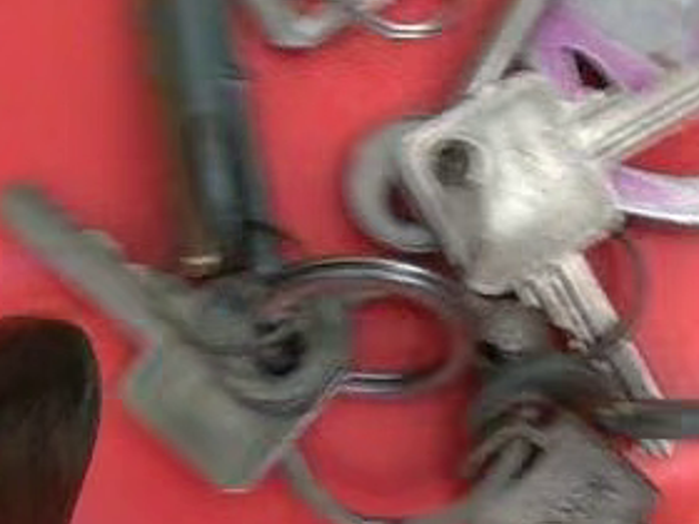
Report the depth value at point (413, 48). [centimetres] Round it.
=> 14 cm
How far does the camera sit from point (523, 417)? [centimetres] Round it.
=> 12 cm
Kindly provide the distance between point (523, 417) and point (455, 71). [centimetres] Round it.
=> 5 cm
